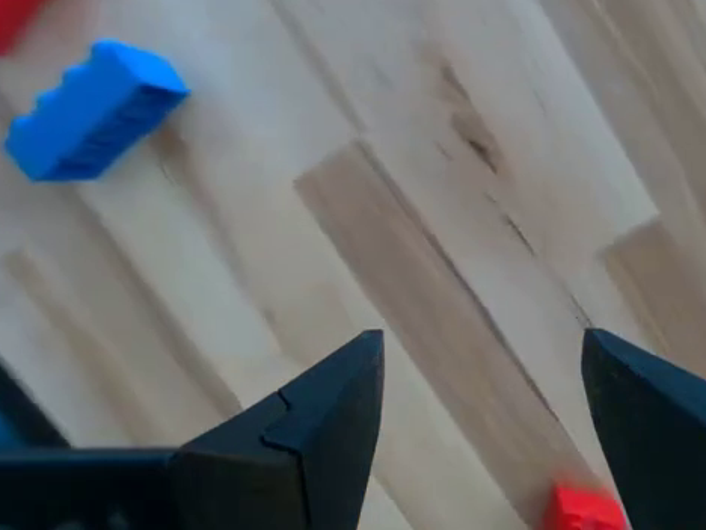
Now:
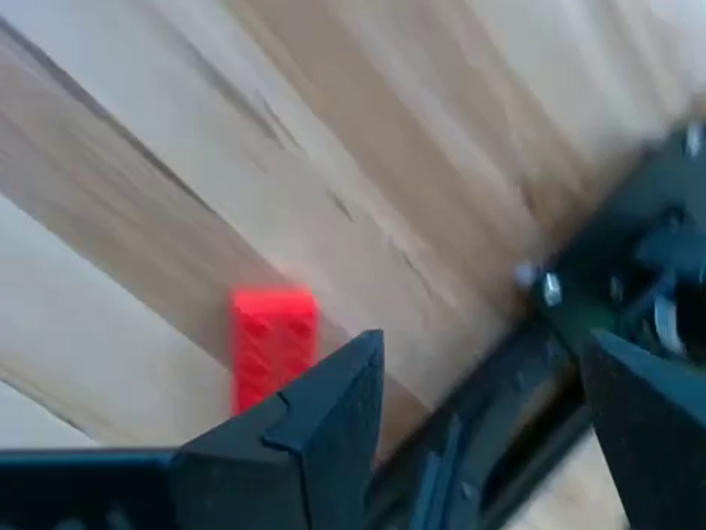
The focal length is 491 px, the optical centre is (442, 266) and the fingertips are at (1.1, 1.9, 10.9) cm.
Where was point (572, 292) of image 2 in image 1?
out of view
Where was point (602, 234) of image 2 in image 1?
out of view
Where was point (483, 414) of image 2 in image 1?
out of view
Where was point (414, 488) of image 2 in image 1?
out of view
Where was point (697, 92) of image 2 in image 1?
out of view
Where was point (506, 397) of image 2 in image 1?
out of view
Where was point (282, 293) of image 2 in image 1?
[597, 498]
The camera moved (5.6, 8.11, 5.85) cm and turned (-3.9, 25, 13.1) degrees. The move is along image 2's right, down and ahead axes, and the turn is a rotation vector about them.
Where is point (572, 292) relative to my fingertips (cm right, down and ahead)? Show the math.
Same point in image 1: out of view, so can't triangulate
Estimated depth ≈ 23.9 cm
Right of the camera = (x - centre x) · depth / focal length = (572 - 442) · 23.9 / 491 = 6.3 cm
Down from the camera = (y - centre y) · depth / focal length = (292 - 266) · 23.9 / 491 = 1.3 cm
Offset = (right, down, depth) - fingertips = (6.3, 1.3, 23.9) - (1.1, 1.9, 10.9) = (5.2, -0.6, 13.0) cm
Between the fingers? no
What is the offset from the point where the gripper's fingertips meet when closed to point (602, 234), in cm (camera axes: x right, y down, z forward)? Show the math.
Same point in image 1: out of view, so can't triangulate
Estimated depth ≈ 24.0 cm
Right of the camera = (x - centre x) · depth / focal length = (602 - 442) · 24.0 / 491 = 7.8 cm
Down from the camera = (y - centre y) · depth / focal length = (234 - 266) · 24.0 / 491 = -1.6 cm
Offset = (right, down, depth) - fingertips = (7.8, -1.6, 24.0) - (1.1, 1.9, 10.9) = (6.7, -3.5, 13.1) cm
Between the fingers? no
